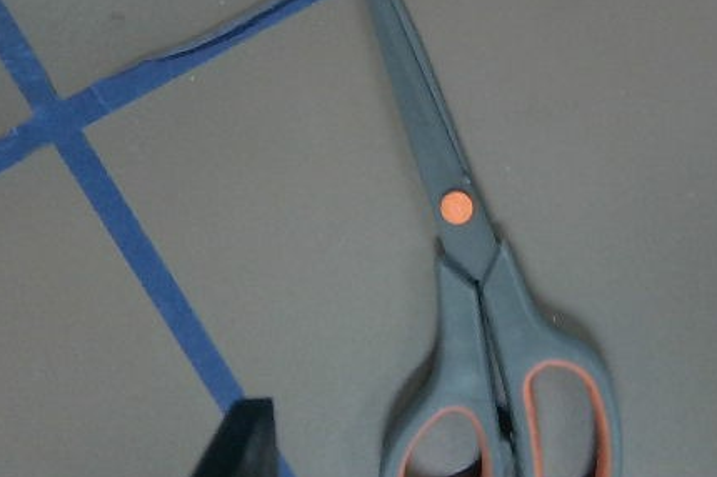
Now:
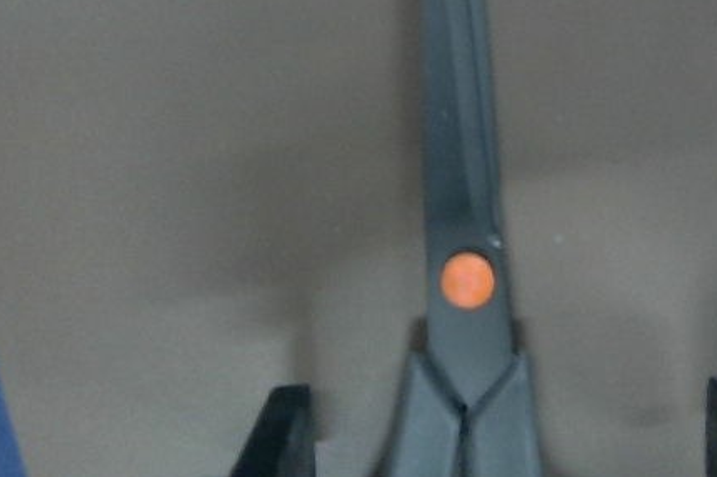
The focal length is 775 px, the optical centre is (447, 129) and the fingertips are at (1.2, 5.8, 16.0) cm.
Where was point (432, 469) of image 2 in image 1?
[467, 319]
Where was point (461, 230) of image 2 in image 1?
[444, 179]
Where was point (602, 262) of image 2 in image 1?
[538, 174]
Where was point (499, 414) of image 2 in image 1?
[497, 280]
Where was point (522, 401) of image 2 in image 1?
[509, 268]
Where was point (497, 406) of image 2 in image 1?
[495, 275]
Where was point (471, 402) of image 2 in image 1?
[479, 277]
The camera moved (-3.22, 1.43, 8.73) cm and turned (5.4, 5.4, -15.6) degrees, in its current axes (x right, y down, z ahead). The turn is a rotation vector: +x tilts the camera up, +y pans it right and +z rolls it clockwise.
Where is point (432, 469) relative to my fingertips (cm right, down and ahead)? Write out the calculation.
Same point in image 1: (467, 319)
Lens distortion: small
With the camera's turn undone = (467, 319) rotated by (-5.4, -5.4, 15.6) degrees = (330, 387)
Disparity in x = 330 − 432 = -102 px
Pixels from centre = 330 − 447 = -117 px
Depth = (focal length × move right − pixels from centre × move ahead) / disparity = (775 × (-3.22) − (-117) × 8.73) / (-102) = (-2495.5 − (-1021.41)) / (-102) = -1474.09 / (-102) = 14.5 cm
Right of the camera = (x − centre x) × depth / focal length = (432 − 447) × 14.5 / 775 = -0.3 cm
Down from the camera = (y − centre y) × depth / focal length = (469 − 129) × 14.5 / 775 = 6.4 cm
From the fingertips = (right, down, depth) − fingertips = (-0.3, 6.4, 14.5) − (1.2, 5.8, 16.0) = (-1.5, 0.6, -1.5) cm
Between the fingers? yes
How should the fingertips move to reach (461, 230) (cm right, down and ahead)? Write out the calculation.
Same point in image 1: (444, 179)
Lens distortion: small
With the camera's turn undone = (444, 179) rotated by (-5.4, -5.4, 15.6) degrees = (348, 240)
Disparity in x = 348 − 461 = -113 px
Pixels from centre = 348 − 447 = -99 px
Depth = (focal length × move right − pixels from centre × move ahead) / disparity = (775 × (-3.22) − (-99) × 8.73) / (-113) = (-2495.5 − (-864.27)) / (-113) = -1631.23 / (-113) = 14.4 cm
Right of the camera = (x − centre x) × depth / focal length = (461 − 447) × 14.4 / 775 = 0.3 cm
Down from the camera = (y − centre y) × depth / focal length = (230 − 129) × 14.4 / 775 = 1.9 cm
From the fingertips = (right, down, depth) − fingertips = (0.3, 1.9, 14.4) − (1.2, 5.8, 16.0) = (-0.9, -3.9, -1.6) cm
Between the fingers? no
